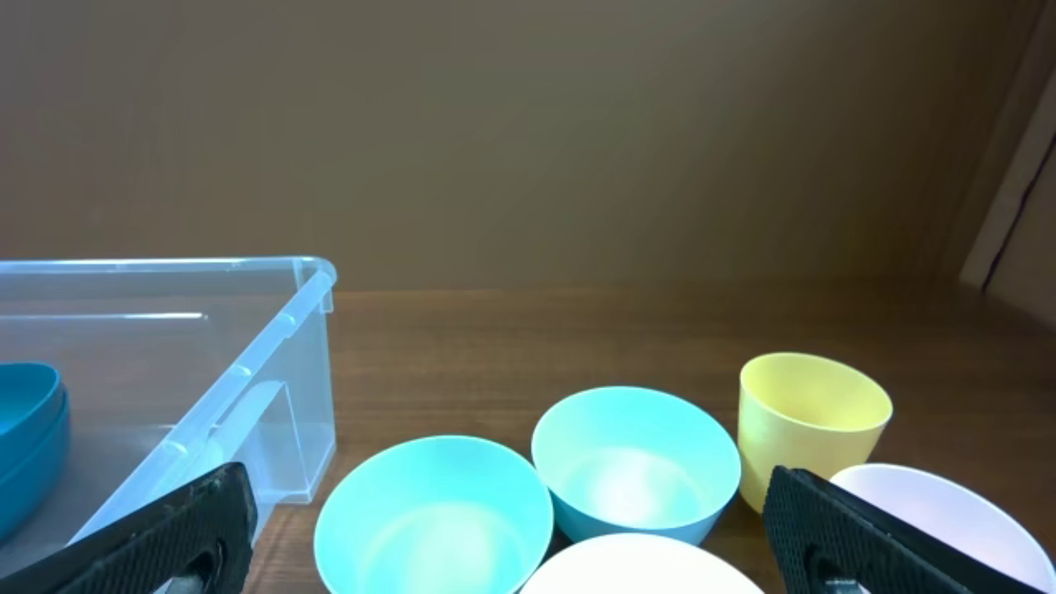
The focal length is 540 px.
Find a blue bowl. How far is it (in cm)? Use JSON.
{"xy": [434, 525], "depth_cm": 31.7}
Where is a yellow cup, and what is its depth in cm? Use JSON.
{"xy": [815, 406], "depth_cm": 33.8}
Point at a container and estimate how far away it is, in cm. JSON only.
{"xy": [182, 340], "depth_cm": 35.7}
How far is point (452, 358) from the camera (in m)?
0.494
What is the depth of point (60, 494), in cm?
33.2
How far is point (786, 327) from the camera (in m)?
0.543
